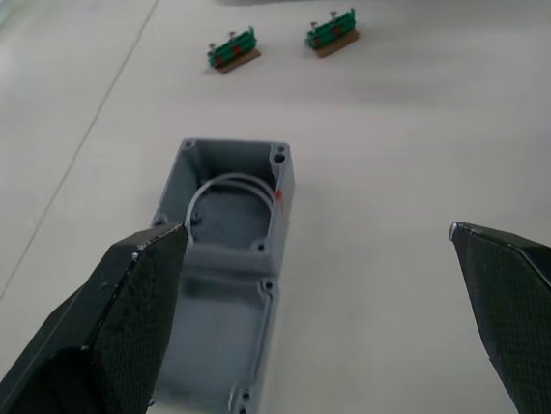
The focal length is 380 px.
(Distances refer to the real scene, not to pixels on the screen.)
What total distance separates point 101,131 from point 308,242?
21.4 centimetres

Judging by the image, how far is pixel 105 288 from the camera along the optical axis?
6.5 cm

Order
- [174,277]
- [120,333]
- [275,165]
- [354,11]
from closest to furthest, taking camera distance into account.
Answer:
1. [120,333]
2. [174,277]
3. [275,165]
4. [354,11]

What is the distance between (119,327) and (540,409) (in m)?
0.07

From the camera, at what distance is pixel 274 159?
0.811 feet

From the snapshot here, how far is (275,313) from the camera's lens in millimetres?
225

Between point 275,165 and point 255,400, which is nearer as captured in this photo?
point 255,400

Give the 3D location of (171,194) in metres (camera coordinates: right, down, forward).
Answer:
(-0.068, -0.008, 0.251)

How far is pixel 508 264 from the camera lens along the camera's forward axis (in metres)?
0.07

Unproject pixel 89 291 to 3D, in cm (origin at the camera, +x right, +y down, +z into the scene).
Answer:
(-3.2, 1.4, 6.5)

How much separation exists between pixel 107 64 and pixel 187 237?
13.63 inches

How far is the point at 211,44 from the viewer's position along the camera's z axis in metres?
0.34

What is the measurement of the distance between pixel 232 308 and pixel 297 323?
0.138 ft

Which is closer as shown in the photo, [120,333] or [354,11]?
[120,333]

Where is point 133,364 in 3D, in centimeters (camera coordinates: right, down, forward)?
(-2.5, 2.8, 6.7)

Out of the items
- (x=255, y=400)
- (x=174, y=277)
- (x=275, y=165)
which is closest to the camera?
(x=174, y=277)

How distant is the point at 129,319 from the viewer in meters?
0.07

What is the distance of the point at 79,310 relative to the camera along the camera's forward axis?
0.06 metres

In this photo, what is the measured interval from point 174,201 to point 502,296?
0.21m

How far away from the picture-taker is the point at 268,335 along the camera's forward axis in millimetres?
219

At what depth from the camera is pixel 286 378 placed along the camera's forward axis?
20.6 cm

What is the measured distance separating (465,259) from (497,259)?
0.01 meters

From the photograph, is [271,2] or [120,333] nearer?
[120,333]
